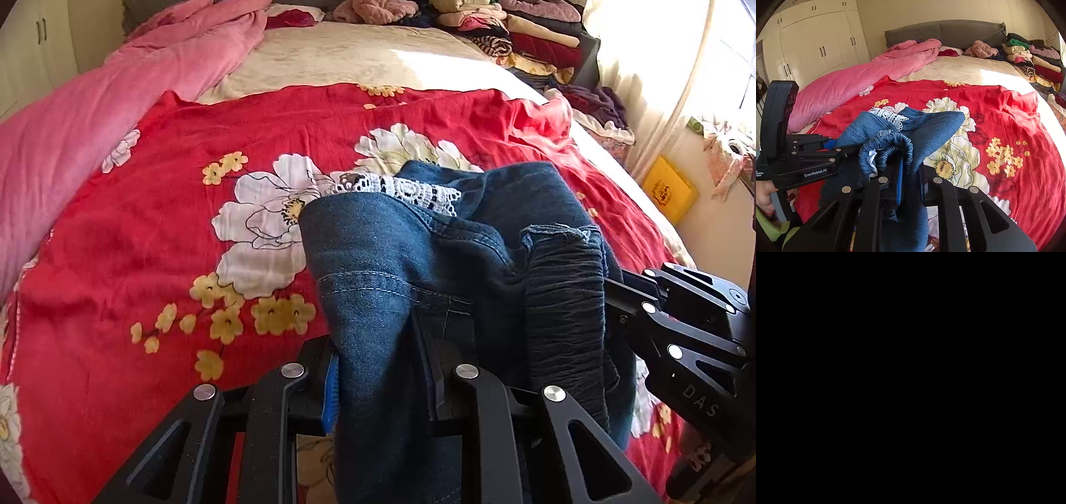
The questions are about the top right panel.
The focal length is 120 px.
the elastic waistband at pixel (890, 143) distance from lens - 11.3 centimetres
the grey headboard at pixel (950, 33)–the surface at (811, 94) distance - 191.7 centimetres
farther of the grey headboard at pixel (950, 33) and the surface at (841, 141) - The grey headboard at pixel (950, 33)
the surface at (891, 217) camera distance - 8.9 centimetres
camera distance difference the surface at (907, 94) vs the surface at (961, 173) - 21.3 centimetres
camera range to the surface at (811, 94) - 44.1 centimetres
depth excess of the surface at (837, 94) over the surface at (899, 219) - 41.7 centimetres
